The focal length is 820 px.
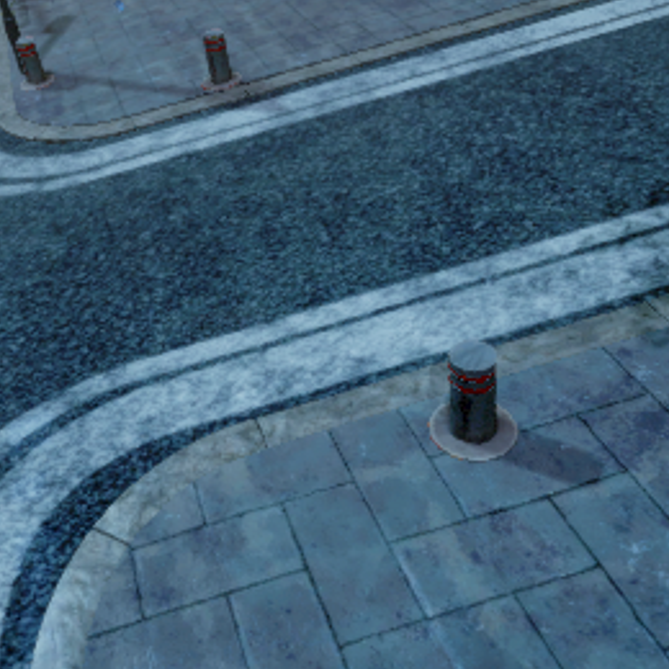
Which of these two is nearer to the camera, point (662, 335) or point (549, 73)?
point (662, 335)

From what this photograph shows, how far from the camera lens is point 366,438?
4835mm

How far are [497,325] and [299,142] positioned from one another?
9.80ft

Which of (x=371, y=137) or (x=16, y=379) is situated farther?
(x=371, y=137)

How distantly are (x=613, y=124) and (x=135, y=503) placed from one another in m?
5.07

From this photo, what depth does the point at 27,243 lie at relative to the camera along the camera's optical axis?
678 cm

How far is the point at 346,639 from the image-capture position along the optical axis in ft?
13.0

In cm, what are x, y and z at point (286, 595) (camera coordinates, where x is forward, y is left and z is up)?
(413, 27, -124)

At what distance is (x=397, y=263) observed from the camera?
6114 millimetres

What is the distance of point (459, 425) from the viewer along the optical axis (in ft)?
15.4

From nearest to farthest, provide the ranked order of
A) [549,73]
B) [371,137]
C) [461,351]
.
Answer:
1. [461,351]
2. [371,137]
3. [549,73]

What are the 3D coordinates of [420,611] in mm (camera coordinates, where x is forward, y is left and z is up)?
(4054, -338, -1238)

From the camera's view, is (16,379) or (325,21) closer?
(16,379)

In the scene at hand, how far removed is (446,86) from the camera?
8.18 meters

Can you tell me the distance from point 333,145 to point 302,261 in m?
1.76

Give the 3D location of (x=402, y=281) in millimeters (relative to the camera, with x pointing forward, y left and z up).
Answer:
(5955, -417, 391)

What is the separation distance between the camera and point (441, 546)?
14.1ft

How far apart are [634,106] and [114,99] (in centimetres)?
512

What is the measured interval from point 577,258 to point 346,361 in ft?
5.83

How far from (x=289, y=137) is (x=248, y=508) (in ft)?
14.0

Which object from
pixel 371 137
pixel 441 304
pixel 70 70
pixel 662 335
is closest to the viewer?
pixel 662 335

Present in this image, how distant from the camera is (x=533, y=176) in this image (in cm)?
682

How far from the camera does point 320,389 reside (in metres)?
5.26
